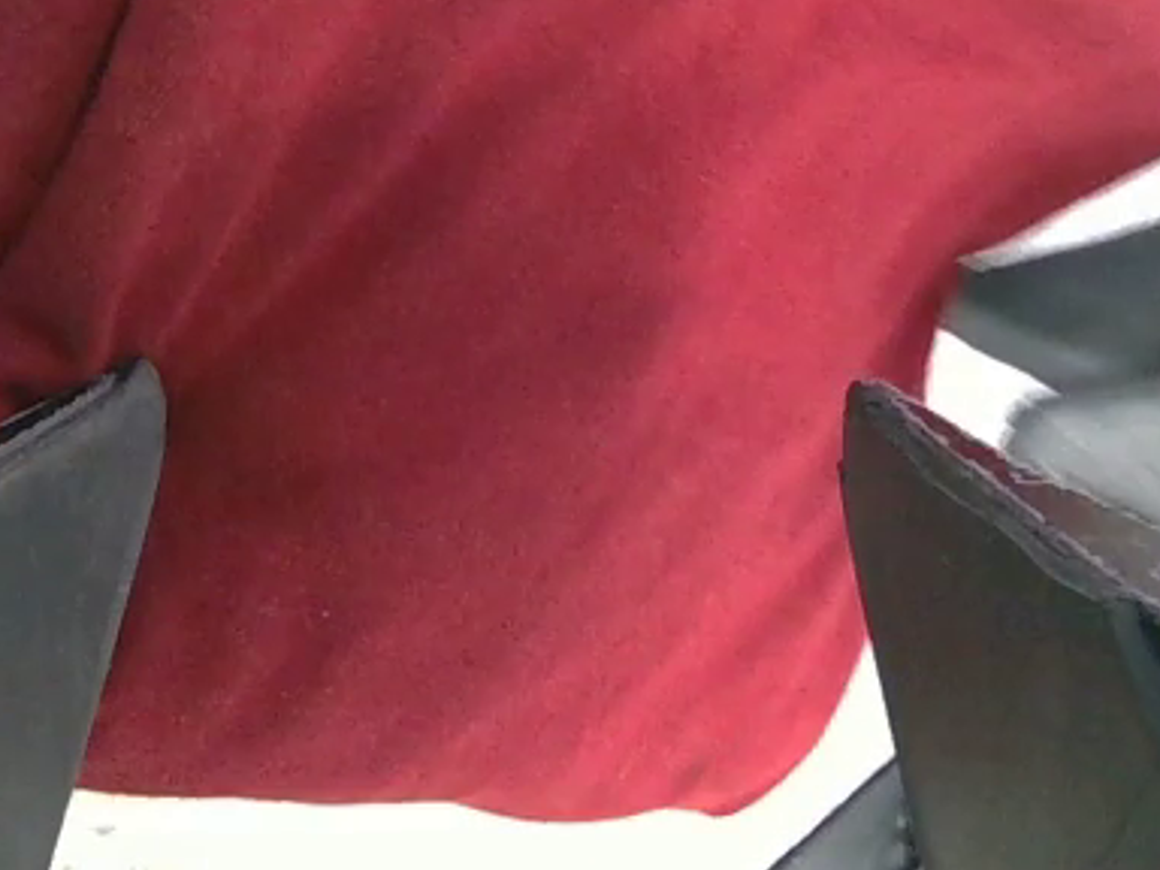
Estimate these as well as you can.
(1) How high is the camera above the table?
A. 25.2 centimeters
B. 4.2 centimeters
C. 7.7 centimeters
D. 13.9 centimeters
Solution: D.
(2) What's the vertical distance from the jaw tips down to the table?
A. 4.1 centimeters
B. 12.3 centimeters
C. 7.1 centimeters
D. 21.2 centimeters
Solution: A.
